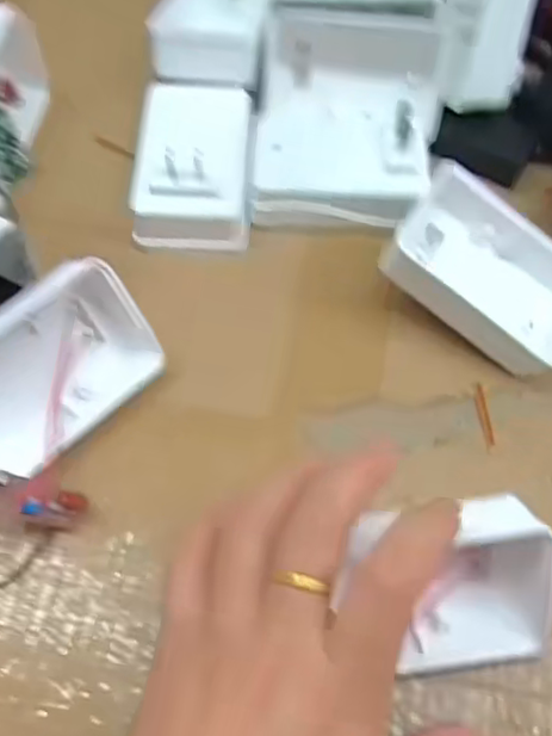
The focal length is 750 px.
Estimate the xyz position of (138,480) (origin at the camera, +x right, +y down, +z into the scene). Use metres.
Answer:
(-0.056, 0.046, 0.309)

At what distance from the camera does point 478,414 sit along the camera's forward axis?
0.330 meters

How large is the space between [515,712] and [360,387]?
0.142 m

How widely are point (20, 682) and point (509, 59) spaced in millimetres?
351

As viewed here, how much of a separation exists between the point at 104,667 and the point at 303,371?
148 millimetres

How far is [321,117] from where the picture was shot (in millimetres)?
409

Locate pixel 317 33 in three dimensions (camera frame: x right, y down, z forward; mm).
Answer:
(22, -172, 392)

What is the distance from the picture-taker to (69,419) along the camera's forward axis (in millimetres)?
305

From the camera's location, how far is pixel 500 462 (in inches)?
12.59

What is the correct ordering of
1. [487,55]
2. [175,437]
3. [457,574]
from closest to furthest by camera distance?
[457,574]
[175,437]
[487,55]

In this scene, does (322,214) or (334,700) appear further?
(322,214)

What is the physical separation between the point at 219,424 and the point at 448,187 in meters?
0.147

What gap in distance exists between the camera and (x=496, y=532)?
250 mm

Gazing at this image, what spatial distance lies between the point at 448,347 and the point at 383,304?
0.119 feet

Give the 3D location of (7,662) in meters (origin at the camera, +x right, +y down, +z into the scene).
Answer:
(-0.098, 0.108, 0.274)

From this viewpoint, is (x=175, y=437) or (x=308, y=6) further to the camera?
(x=308, y=6)

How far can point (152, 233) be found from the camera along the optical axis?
1.176 ft

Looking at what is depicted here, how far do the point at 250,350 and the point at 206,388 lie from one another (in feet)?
0.094

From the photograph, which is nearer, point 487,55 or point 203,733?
point 203,733

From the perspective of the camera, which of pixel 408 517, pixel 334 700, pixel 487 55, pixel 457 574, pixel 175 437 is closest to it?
pixel 334 700

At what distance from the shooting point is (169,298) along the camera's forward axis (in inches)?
14.02

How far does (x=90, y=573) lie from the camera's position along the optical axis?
0.291 meters

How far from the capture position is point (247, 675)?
204 millimetres
